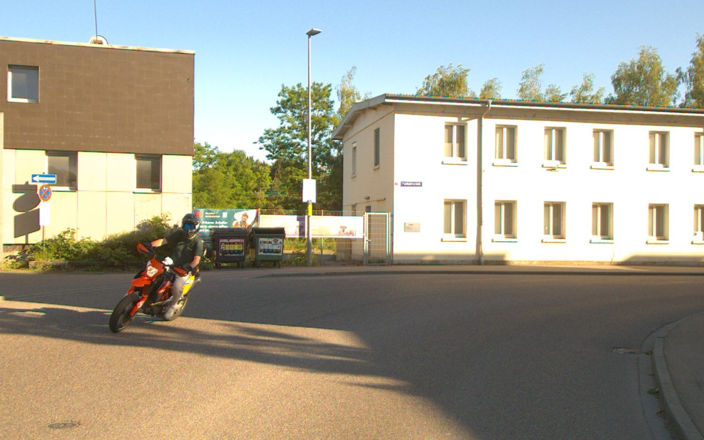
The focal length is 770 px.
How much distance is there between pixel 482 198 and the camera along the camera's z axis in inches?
1255

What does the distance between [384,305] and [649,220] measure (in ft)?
70.8

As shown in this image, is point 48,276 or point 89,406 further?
point 48,276

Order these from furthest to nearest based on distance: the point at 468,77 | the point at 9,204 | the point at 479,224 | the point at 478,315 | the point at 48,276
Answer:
the point at 468,77
the point at 479,224
the point at 9,204
the point at 48,276
the point at 478,315

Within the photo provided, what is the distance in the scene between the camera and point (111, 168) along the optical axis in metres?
27.7

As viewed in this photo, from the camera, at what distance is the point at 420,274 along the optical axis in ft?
87.0

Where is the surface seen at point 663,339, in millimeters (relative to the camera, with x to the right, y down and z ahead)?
(4686, 1721, 11564)

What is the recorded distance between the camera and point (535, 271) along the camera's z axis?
2913 cm

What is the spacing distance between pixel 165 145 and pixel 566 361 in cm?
2118

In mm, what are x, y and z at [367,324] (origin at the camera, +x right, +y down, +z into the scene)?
(266, 1664, 12850)

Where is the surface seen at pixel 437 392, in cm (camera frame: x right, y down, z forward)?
(84, 163, 757)

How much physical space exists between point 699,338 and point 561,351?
8.27 ft

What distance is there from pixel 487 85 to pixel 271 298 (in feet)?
181

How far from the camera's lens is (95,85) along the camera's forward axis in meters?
27.5

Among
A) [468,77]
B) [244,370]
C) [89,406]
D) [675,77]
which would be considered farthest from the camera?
[675,77]

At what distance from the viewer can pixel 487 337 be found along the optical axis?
11703mm

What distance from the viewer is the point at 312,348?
32.7ft

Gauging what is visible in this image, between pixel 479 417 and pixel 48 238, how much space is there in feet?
77.4

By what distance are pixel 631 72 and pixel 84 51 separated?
56902mm

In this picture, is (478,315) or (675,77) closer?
(478,315)

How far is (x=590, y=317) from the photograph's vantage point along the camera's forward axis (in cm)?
1511

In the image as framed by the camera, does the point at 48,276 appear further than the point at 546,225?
No

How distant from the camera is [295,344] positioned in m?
10.4
